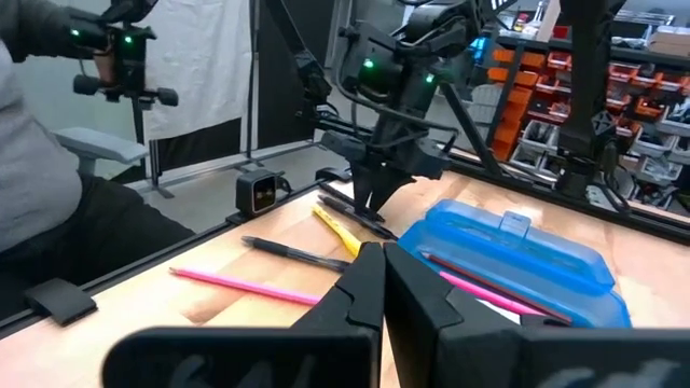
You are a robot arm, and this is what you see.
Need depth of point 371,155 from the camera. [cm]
46.1 cm

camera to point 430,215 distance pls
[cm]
47.0 cm

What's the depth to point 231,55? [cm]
240.8 cm

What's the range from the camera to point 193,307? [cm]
30.4 cm

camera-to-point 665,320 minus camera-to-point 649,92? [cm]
-136.3 cm

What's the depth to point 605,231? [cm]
58.5 cm

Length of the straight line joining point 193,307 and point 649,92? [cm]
228.7 cm

